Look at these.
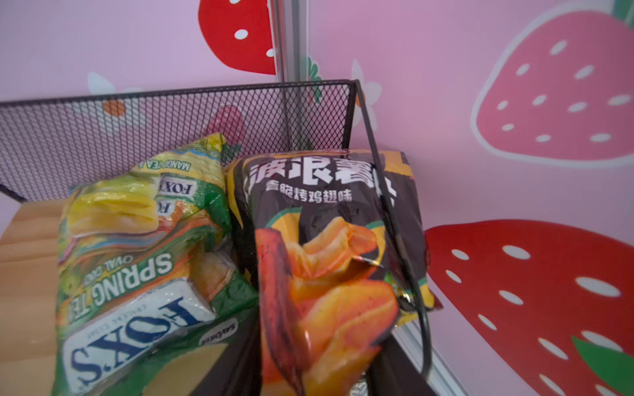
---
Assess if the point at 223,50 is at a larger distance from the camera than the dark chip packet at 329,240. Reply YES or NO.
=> YES
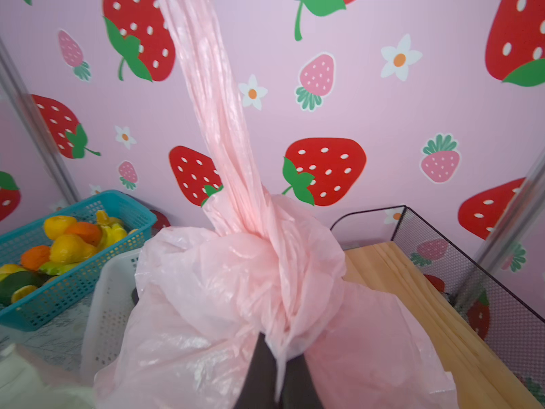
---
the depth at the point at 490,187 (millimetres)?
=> 440
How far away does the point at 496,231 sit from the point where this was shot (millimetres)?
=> 471
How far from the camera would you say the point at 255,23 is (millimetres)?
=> 410
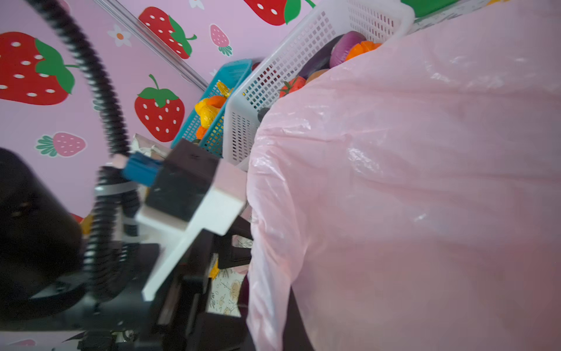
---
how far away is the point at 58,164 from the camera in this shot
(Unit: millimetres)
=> 568
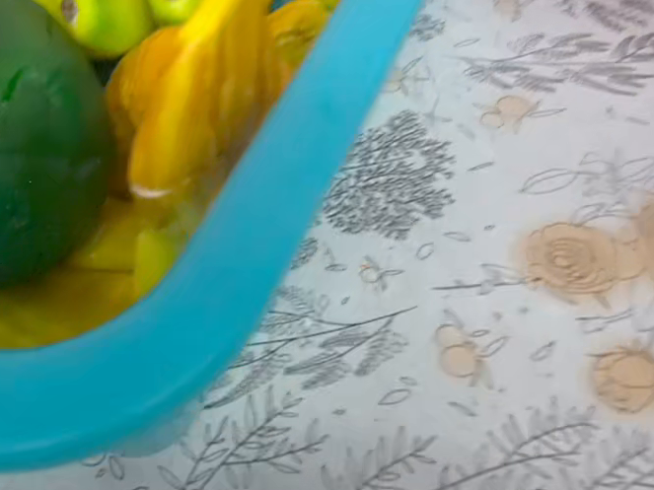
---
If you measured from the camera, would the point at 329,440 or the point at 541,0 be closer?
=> point at 329,440
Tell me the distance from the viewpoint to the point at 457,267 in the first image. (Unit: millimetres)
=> 224
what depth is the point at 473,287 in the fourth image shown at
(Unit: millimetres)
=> 213
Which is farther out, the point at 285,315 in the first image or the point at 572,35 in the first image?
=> point at 572,35 in the first image
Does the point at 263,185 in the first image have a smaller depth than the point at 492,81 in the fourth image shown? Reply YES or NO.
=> YES
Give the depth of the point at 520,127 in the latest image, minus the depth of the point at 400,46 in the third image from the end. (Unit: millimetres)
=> -112
